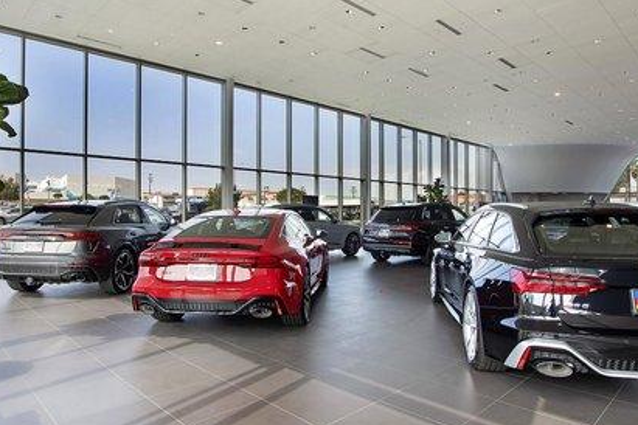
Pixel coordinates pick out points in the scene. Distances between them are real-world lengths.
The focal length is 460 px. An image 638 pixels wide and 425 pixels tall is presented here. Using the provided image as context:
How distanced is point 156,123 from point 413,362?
10396mm

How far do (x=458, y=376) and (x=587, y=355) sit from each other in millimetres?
986

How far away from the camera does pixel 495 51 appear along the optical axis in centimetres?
1129

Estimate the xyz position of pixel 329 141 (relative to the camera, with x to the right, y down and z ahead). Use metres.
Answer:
(0.39, -2.74, 17.69)

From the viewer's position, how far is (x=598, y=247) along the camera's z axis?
3018 mm

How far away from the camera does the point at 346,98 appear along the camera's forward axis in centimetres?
1597

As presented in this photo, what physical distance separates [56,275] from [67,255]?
0.28 metres

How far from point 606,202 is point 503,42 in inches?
333

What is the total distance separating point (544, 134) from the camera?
80.2 ft

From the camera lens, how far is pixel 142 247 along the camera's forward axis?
22.4ft

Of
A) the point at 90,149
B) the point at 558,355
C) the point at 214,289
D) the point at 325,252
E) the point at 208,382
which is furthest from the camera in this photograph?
the point at 90,149

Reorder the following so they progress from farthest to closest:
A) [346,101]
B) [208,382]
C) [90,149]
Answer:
[346,101], [90,149], [208,382]

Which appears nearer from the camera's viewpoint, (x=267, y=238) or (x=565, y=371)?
(x=565, y=371)

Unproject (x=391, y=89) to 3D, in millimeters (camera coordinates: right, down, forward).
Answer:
(2331, -3997, 14807)

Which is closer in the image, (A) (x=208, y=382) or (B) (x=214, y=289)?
(A) (x=208, y=382)

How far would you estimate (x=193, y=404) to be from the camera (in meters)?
2.93

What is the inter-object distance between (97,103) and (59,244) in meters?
6.32

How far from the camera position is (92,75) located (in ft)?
35.5

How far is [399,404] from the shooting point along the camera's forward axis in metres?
3.00

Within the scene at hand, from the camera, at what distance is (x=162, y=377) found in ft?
11.0

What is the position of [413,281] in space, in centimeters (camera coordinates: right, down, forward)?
(156, 114, 777)

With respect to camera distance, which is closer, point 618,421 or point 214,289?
point 618,421

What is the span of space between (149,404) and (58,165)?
895cm
